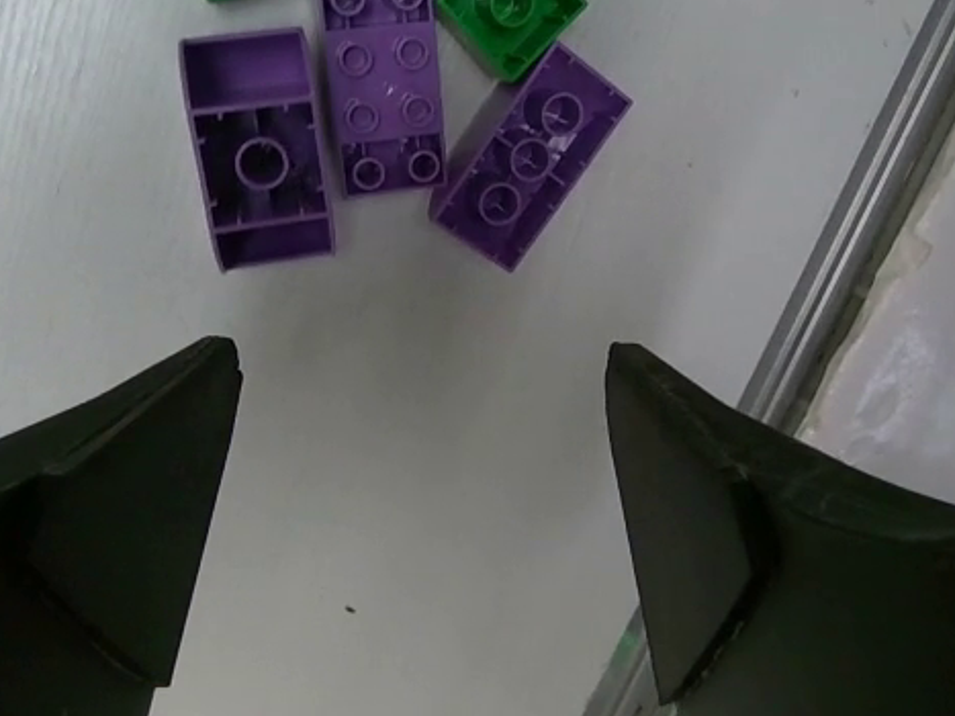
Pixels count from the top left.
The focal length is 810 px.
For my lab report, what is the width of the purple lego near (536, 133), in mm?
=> 35 millimeters
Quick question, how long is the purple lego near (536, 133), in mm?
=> 63 millimeters
